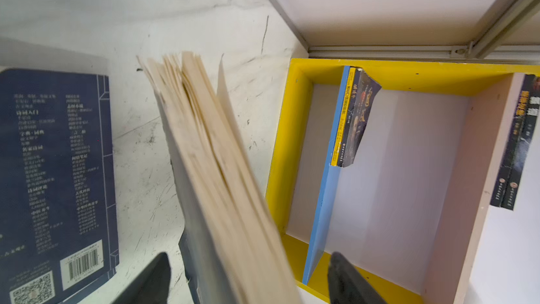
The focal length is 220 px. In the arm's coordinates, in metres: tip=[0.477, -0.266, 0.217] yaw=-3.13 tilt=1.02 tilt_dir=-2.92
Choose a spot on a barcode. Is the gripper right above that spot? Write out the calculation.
Barcode: at (87, 262)
Where the gripper would land: (67, 172)
Error right in the picture ≈ -0.001 m
Error up in the picture ≈ -0.086 m
Picture right, in the arm's axes = (cos(yaw), sin(yaw)) = (cos(-3.13), sin(-3.13)) = (-1.000, -0.012)
Picture up, in the arm's axes = (-sin(yaw), cos(yaw)) = (0.012, -1.000)
Move = error right · picture right + error up · picture up = -0.001 · (-1.000, -0.012) + (-0.086) · (0.012, -1.000) = (0.000, 0.086) m
Target = tip + move = (0.477, -0.266) + (0.000, 0.086) = (0.477, -0.180) m
Distance to move = √(0.000² + 0.086²) = 0.086 m
Lined up (within 0.02 m)? 0.086 ≥ 0.02, so no
